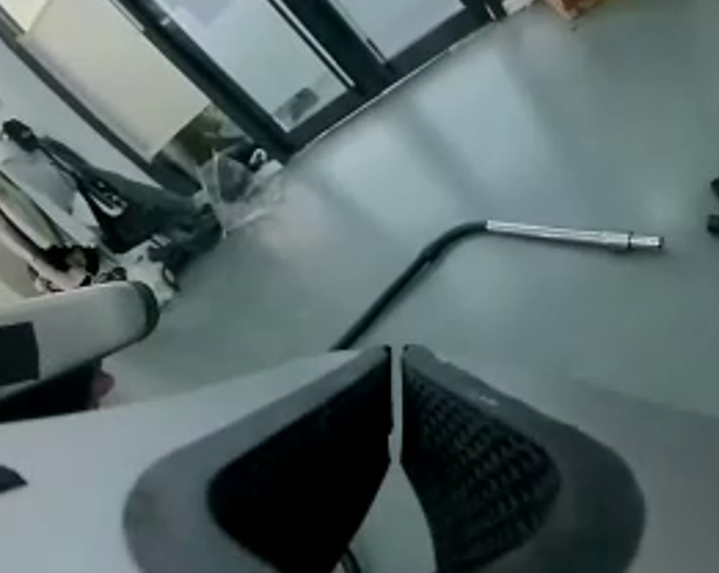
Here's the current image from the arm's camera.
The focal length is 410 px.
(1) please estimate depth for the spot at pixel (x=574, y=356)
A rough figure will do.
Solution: Looks like 0.85 meters.
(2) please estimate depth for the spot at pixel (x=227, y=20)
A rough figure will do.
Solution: Looks like 1.92 meters.
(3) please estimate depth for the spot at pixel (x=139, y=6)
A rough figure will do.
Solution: Looks like 1.86 meters.
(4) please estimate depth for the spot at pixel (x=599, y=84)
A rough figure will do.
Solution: Looks like 1.13 meters.
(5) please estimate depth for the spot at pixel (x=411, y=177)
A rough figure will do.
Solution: Looks like 1.60 meters.
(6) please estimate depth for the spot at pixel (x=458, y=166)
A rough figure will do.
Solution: Looks like 1.43 meters.
